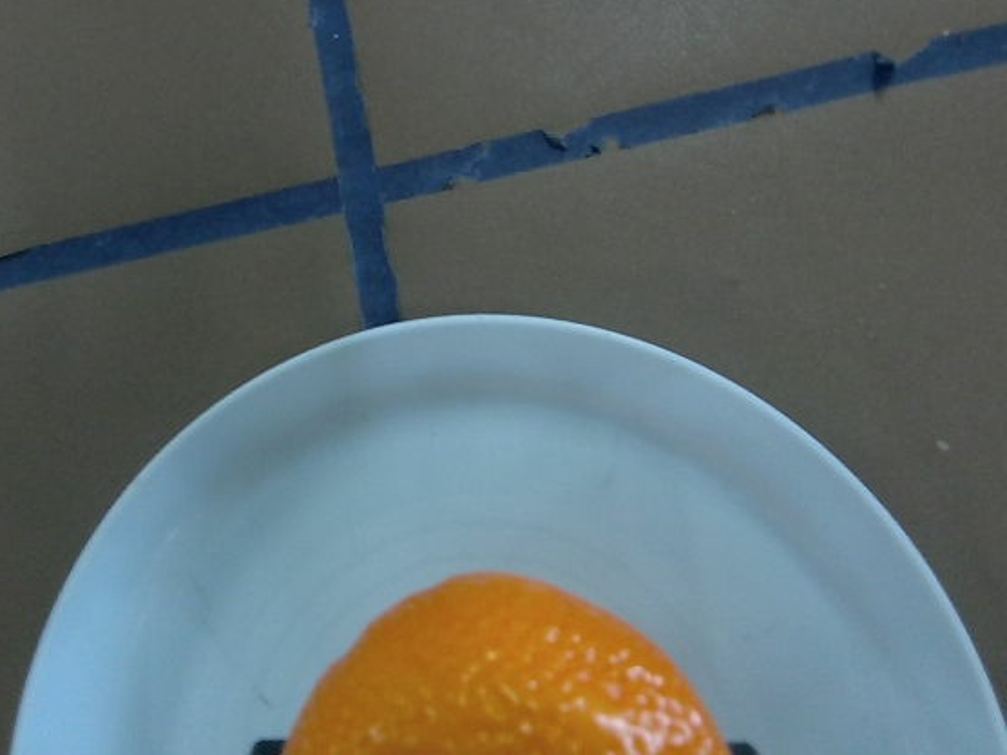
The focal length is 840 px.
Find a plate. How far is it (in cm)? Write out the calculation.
Pixel: (484, 449)
Edges: (95, 535), (902, 535)
Apparent span = 902 - 95 = 807 px
Real span ≈ 16.0 cm
Distance from the camera = focal length · real span / apparent span = 840 · 16.0 / 807 = 16.7 cm
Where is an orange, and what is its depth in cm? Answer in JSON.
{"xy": [508, 674], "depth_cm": 12.4}
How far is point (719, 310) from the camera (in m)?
0.188
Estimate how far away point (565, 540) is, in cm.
17.9
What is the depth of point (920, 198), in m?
0.187
